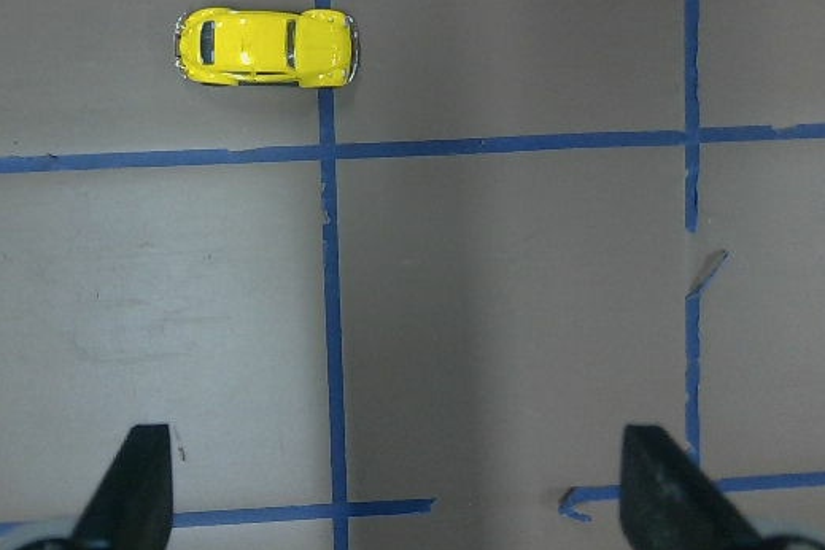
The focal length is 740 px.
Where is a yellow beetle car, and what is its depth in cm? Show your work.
Location: (224, 46)
Opposite edges: (175, 46), (358, 49)
Size in pixels = √((358 - 175)² + (49 - 46)²) = 183 px
Real size ≈ 11.3 cm
Depth = focal length · real size / size in pixels = 740 · 11.3 / 183 = 45.7 cm
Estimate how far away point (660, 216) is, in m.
0.487
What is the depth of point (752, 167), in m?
0.488
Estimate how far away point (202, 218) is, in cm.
47.4
